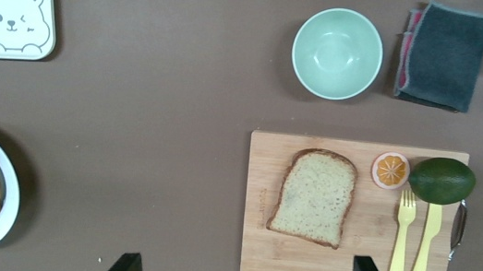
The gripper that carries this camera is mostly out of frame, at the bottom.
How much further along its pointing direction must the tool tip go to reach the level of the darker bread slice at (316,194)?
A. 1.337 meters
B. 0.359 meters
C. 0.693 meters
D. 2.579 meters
B
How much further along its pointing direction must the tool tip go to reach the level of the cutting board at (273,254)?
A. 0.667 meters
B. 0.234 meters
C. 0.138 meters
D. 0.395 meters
D
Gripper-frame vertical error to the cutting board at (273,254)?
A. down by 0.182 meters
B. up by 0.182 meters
A
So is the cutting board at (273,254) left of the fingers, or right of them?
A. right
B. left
A
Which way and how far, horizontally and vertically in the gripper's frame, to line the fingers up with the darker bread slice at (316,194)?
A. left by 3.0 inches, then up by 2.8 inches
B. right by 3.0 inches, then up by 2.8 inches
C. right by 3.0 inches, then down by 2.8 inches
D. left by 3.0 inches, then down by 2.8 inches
C
